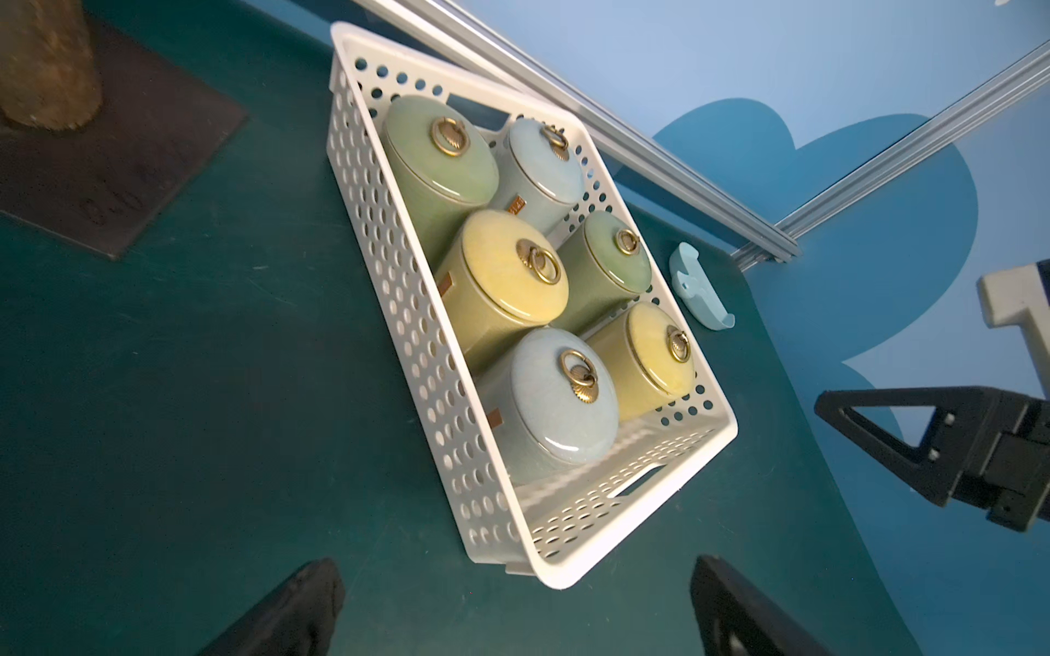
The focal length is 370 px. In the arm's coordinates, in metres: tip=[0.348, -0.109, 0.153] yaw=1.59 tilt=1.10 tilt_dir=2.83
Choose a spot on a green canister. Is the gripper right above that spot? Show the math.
Green canister: pixel (443, 162)
Where the gripper would land: (375, 576)
Error right in the image ≈ -0.024 m (measured parallel to the ground, though from here the point appears right of the landing spot)
Error up in the image ≈ 0.198 m
Image right, in the arm's axes = (cos(yaw), sin(yaw)) = (cos(1.59), sin(1.59)) = (-0.019, 1.000)
Image up, in the arm's axes = (-sin(yaw), cos(yaw)) = (-1.000, -0.019)
Move = error right * image right + error up * image up = -0.024 * (-0.019, 1.000) + 0.198 * (-1.000, -0.019) = (-0.198, -0.028) m
Goal = tip + move = (0.348, -0.109) + (-0.198, -0.028) = (0.150, -0.137) m
Distance to move = sqrt((-0.198)^2 + (-0.028)^2) = 0.200 m
Lined up (within 0.02 m)? 0.200 >= 0.02, so no
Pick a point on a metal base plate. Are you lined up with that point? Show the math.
Metal base plate: pixel (89, 183)
Where the gripper would land: (375, 576)
Error right in the image ≈ -0.179 m
Error up in the image ≈ 0.163 m
Image right, in the arm's axes = (cos(yaw), sin(yaw)) = (cos(1.59), sin(1.59)) = (-0.019, 1.000)
Image up, in the arm's axes = (-sin(yaw), cos(yaw)) = (-1.000, -0.019)
Move = error right * image right + error up * image up = -0.179 * (-0.019, 1.000) + 0.163 * (-1.000, -0.019) = (-0.160, -0.182) m
Goal = tip + move = (0.348, -0.109) + (-0.160, -0.182) = (0.188, -0.291) m
Distance to move = sqrt((-0.160)^2 + (-0.182)^2) = 0.242 m
Lined up (within 0.02 m)? 0.242 >= 0.02, so no
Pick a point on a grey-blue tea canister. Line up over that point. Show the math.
Grey-blue tea canister: pixel (544, 390)
Where the gripper would land: (375, 576)
Error right in the image ≈ 0.050 m
Error up in the image ≈ 0.079 m
Image right, in the arm's axes = (cos(yaw), sin(yaw)) = (cos(1.59), sin(1.59)) = (-0.019, 1.000)
Image up, in the arm's axes = (-sin(yaw), cos(yaw)) = (-1.000, -0.019)
Move = error right * image right + error up * image up = 0.050 * (-0.019, 1.000) + 0.079 * (-1.000, -0.019) = (-0.080, 0.048) m
Goal = tip + move = (0.348, -0.109) + (-0.080, 0.048) = (0.268, -0.061) m
Distance to move = sqrt((-0.080)^2 + 0.048^2) = 0.093 m
Lined up to begin with (within 0.02 m)? 0.093 >= 0.02, so no
